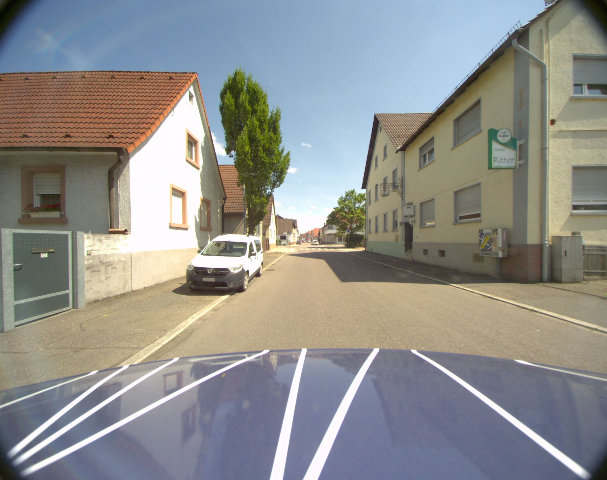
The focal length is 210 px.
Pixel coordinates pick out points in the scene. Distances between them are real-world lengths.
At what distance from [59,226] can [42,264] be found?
2.60 meters

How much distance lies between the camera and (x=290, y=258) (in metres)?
19.4

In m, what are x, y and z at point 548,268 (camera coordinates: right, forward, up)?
(7.54, 6.60, -0.82)

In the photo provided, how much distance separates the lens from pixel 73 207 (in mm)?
5948

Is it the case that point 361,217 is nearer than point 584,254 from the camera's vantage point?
No

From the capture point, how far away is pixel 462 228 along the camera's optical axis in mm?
9740

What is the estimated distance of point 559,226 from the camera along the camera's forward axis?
6.74m

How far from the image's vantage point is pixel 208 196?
11156 millimetres

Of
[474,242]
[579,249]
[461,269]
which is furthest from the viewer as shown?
[461,269]

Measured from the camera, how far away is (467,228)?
946 cm

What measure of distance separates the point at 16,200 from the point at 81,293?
13.1ft

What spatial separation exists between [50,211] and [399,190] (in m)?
18.1

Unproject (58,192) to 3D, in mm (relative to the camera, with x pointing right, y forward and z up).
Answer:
(-6837, 5924, 1391)

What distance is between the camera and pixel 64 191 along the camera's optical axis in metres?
5.94

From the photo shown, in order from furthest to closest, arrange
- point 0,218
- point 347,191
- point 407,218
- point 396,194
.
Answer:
point 347,191, point 396,194, point 407,218, point 0,218

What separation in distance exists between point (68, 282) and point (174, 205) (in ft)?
14.7

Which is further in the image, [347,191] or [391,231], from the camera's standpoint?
[347,191]

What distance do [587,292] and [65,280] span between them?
1310cm

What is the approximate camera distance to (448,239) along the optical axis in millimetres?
10750

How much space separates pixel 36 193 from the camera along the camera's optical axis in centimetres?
608

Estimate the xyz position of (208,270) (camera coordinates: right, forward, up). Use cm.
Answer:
(-264, 585, -78)

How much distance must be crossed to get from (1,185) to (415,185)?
17.9m

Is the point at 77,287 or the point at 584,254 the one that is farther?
the point at 584,254
